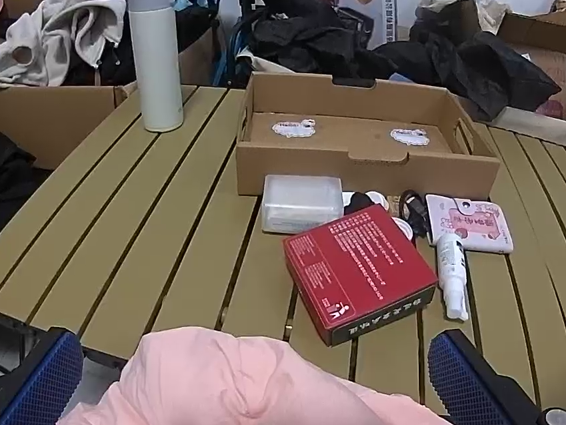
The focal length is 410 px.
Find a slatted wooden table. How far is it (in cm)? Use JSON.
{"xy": [136, 222], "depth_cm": 44.5}
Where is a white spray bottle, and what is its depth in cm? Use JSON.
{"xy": [453, 275], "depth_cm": 35.1}
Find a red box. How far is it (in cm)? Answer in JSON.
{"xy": [360, 275], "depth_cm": 33.3}
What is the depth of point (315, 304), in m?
0.32
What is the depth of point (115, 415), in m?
0.23
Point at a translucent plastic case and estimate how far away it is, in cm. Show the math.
Pixel: (300, 203)
Endpoints: (262, 204), (344, 206)
Apparent span = √((344 - 262)² + (206 - 204)²) = 82 px
Physical span ≈ 8.3 cm
Distance = focal length × physical span / apparent span = 410 × 8.3 / 82 = 41.5 cm
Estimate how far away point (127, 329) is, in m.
0.34
